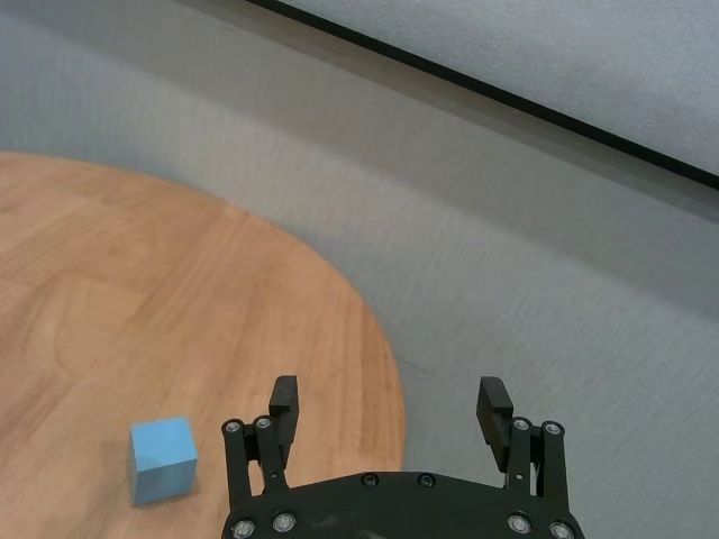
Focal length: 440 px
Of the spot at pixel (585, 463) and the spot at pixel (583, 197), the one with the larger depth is the spot at pixel (585, 463).
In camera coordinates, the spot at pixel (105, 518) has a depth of 0.226 m.
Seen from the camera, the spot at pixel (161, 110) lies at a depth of 0.571 m.
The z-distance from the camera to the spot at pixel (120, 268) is 0.401 m.
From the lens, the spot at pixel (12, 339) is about 0.299 m away.
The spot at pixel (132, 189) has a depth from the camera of 0.537 m.
